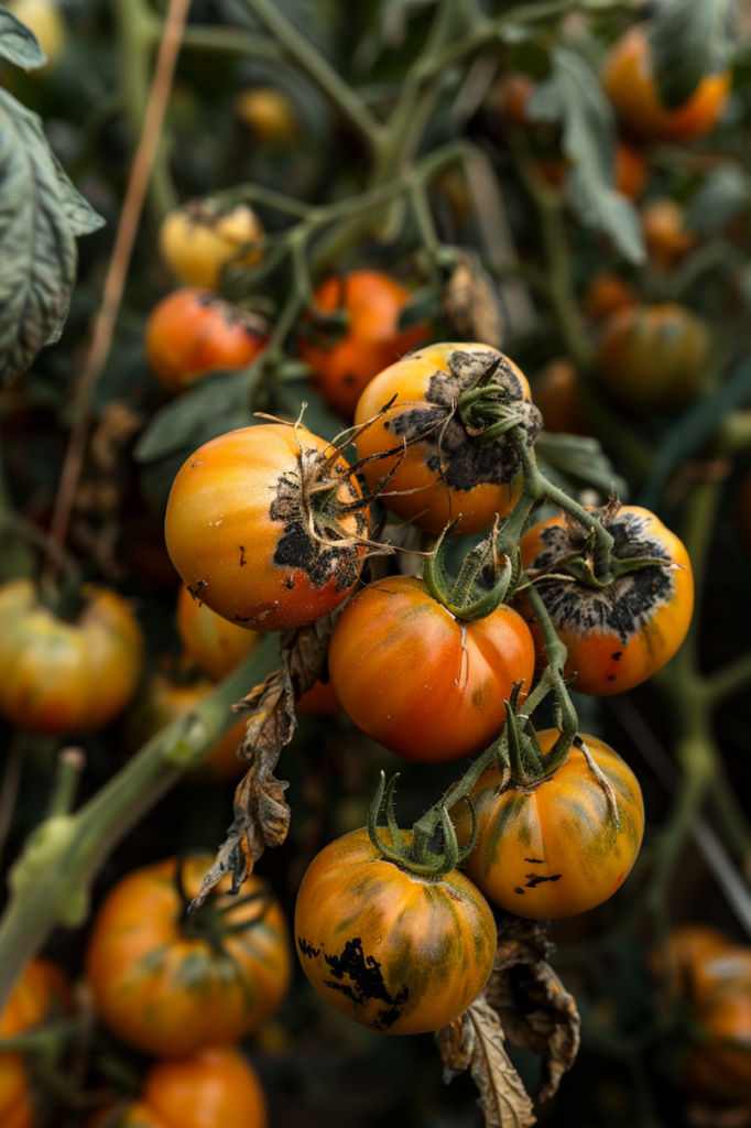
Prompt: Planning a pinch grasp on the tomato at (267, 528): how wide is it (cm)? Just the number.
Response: 5.6

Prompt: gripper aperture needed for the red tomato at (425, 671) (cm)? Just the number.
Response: 5.6

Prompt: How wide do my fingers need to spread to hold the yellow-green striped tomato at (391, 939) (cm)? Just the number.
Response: 5.7

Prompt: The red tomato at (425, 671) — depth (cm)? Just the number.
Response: 35.3

